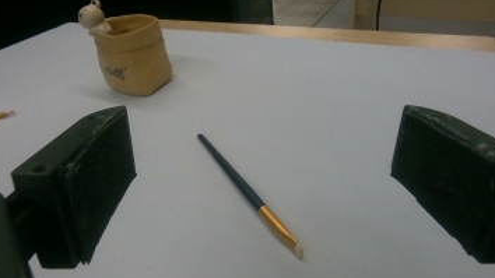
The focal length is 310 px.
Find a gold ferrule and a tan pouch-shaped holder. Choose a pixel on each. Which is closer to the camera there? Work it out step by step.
Gold ferrule: pixel (276, 224), depth ~ 19.1 cm
Tan pouch-shaped holder: pixel (136, 66), depth ~ 33.9 cm
Compare the depths: 19.1 < 33.9
Closer to the camera: gold ferrule
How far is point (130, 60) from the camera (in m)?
0.335
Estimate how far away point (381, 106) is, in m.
0.285
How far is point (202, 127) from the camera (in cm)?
29.8
